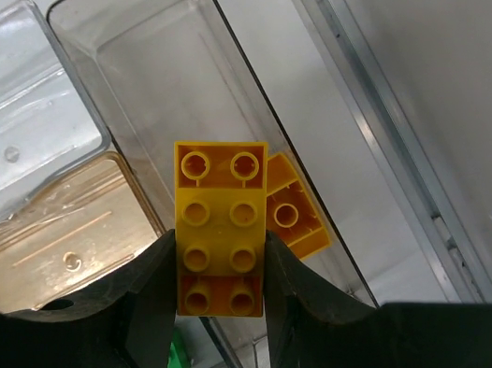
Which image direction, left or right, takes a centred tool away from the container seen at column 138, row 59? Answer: Right.
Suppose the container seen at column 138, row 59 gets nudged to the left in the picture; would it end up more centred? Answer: No.
